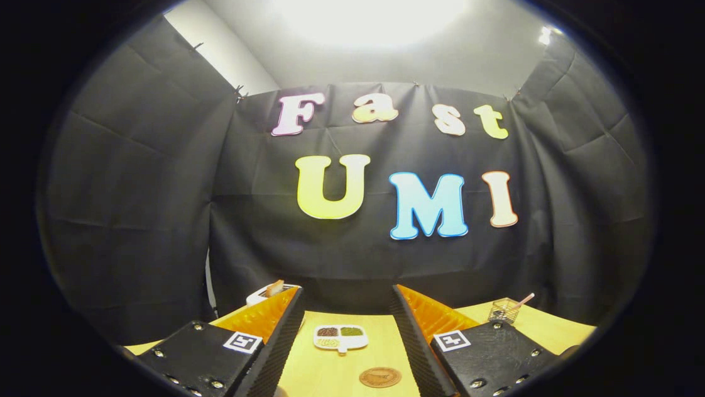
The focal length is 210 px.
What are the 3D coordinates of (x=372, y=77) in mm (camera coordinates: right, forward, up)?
(248, 2104, 1706)

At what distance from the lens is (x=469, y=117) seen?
973 millimetres

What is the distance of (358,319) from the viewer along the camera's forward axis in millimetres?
629

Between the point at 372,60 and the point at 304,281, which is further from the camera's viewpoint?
the point at 372,60

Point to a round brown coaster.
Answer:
(379, 376)

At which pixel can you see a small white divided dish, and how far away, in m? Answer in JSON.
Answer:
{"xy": [341, 338], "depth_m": 0.469}

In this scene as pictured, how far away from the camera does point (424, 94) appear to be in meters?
1.049

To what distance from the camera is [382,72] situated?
2.004 m

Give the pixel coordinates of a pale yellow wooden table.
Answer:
(329, 382)

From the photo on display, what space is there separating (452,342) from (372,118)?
3.549ft

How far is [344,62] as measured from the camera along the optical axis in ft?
6.360

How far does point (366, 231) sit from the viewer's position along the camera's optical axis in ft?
2.614

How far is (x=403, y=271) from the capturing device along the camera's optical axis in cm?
74.3

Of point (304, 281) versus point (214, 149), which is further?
point (214, 149)

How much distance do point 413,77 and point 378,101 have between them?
1.512m

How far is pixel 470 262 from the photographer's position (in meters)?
0.739

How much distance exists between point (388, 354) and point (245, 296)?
0.661 metres

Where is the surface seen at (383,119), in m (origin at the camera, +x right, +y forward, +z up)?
(0.161, 0.989, 0.471)

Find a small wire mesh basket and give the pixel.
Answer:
(505, 311)

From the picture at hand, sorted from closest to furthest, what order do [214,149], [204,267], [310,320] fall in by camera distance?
1. [310,320]
2. [204,267]
3. [214,149]

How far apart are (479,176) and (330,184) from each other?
70.0 cm
